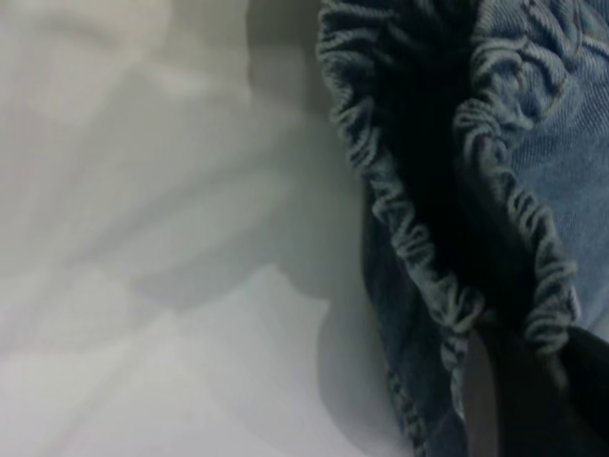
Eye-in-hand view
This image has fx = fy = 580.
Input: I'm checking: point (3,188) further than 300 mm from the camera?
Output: No.
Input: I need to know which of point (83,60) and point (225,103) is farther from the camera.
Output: point (225,103)
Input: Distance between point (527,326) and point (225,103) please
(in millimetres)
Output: 86
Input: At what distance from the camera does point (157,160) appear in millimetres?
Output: 139
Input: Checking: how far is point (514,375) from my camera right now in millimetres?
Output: 103
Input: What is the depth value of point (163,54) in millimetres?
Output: 131
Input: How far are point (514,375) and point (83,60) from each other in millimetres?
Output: 105
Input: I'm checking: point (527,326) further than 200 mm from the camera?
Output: No.
